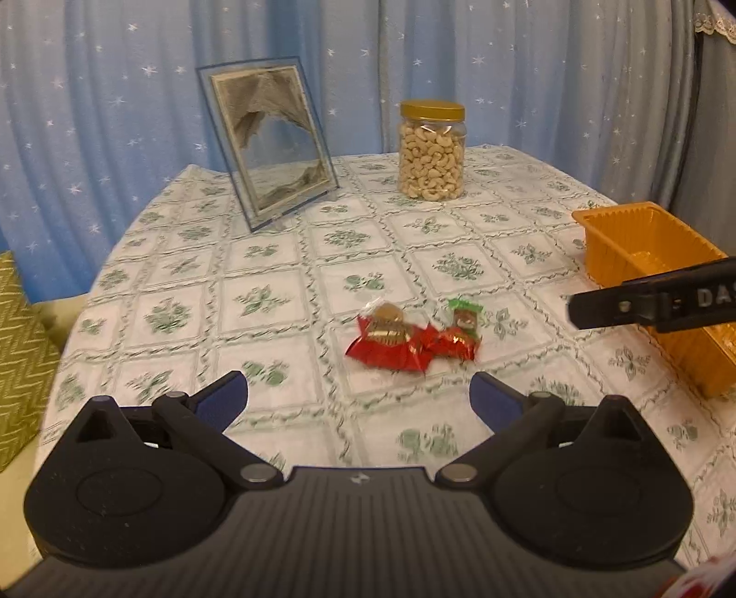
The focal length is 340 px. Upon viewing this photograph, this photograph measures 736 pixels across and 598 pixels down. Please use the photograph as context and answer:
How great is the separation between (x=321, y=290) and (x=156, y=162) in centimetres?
57.9

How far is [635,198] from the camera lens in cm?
98.0

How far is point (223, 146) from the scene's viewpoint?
1.155ft

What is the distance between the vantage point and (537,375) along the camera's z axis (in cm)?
23.4

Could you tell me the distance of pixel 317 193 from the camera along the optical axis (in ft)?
1.55

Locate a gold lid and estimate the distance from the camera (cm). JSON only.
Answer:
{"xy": [433, 111], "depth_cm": 40.9}

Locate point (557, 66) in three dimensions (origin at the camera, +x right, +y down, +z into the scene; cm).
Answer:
(56.1, -63.3, 69.6)

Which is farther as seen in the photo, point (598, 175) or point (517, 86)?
point (598, 175)

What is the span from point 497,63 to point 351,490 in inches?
34.26

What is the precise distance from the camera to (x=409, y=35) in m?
0.58

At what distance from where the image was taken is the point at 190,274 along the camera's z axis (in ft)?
1.16

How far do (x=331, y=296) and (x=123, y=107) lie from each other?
0.65m

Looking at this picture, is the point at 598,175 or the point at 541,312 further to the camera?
the point at 598,175

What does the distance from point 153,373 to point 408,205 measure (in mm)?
378

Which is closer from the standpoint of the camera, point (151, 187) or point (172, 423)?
point (172, 423)

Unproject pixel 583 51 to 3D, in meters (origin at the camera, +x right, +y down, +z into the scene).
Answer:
(0.623, -0.661, 0.618)

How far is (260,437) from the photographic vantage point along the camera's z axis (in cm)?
20.8

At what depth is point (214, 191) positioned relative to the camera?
55.0 centimetres
